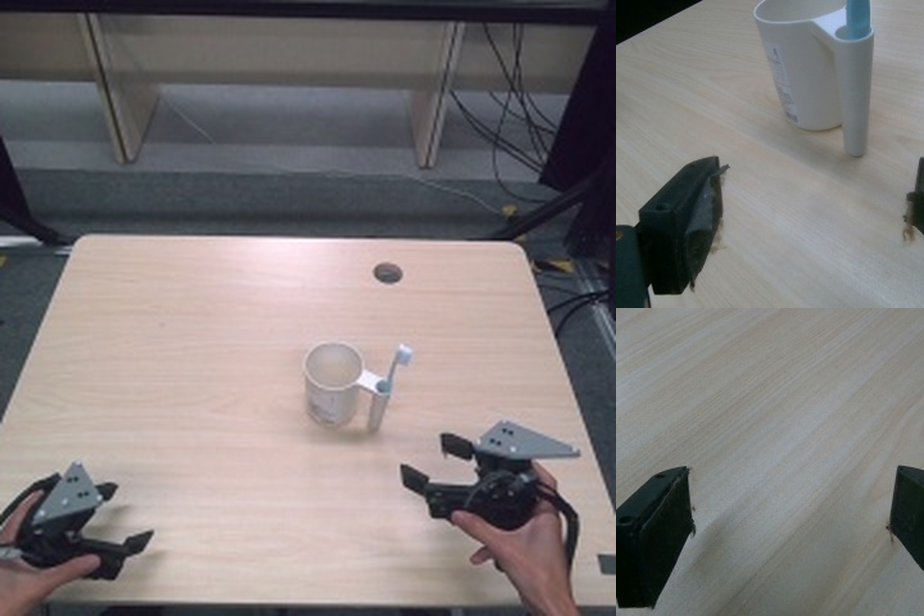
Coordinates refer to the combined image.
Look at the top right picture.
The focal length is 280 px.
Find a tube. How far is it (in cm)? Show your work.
Position in the image: (856, 90)
Edge pixels: (840, 91), (869, 93)
Span in pixels = √((869 - 840)² + (93 - 91)²) = 29 px
Real span ≈ 1.8 cm
Depth = focal length × real span / span in pixels = 280 × 1.8 / 29 = 17.4 cm
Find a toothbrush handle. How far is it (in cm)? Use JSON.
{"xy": [859, 15], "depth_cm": 13.7}
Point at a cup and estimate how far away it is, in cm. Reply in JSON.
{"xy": [802, 63], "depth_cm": 19.3}
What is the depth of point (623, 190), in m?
0.244
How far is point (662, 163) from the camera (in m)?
0.256
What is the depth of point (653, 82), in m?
0.367
